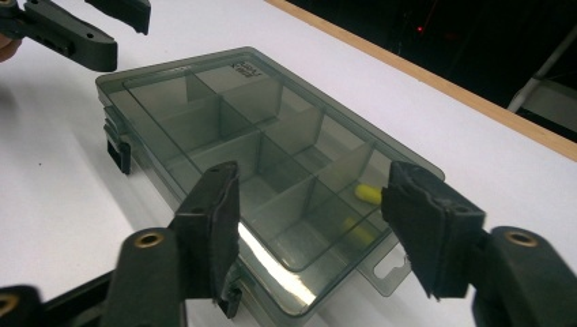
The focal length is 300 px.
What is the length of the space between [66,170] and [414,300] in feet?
0.767

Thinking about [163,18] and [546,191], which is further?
[163,18]

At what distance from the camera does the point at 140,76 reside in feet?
0.691

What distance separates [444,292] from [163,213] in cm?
16.1

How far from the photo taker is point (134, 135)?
17.1 centimetres

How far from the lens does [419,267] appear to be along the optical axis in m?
0.078

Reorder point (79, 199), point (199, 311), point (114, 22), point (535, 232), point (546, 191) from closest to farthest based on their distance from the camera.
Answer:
point (199, 311)
point (79, 199)
point (535, 232)
point (546, 191)
point (114, 22)

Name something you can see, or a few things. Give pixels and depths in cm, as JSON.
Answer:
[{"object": "box", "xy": [225, 123], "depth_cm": 22.2}]

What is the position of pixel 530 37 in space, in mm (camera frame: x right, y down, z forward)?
(1185, -616, 1438)

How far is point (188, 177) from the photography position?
148 millimetres

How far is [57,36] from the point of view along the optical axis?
0.152m

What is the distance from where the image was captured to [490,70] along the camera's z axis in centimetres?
160.4

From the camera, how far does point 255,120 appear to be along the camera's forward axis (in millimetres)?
258

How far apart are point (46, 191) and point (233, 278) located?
0.468 ft

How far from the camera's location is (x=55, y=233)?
0.537 ft

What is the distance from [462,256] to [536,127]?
437 mm

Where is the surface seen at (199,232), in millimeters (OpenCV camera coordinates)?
(-19, 15, 64)

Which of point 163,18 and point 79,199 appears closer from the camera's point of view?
point 79,199
